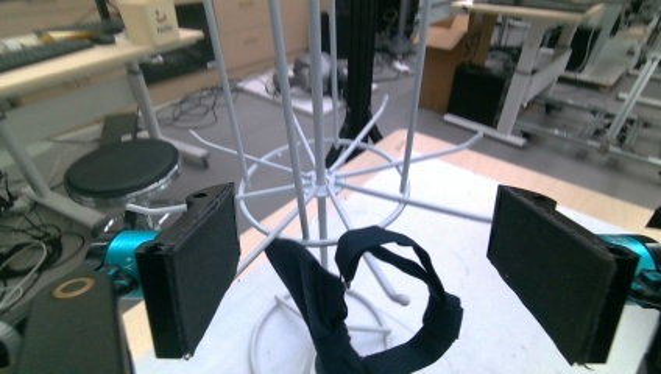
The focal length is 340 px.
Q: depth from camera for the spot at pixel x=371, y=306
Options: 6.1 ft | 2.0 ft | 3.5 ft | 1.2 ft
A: 1.2 ft
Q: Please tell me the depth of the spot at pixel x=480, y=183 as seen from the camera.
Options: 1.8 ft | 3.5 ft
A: 1.8 ft
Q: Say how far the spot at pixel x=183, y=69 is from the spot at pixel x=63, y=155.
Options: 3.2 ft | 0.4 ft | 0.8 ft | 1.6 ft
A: 3.2 ft
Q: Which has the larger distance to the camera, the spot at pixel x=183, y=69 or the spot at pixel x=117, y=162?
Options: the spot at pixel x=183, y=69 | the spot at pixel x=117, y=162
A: the spot at pixel x=183, y=69
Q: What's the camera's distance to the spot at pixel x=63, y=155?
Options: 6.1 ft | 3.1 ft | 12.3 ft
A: 6.1 ft
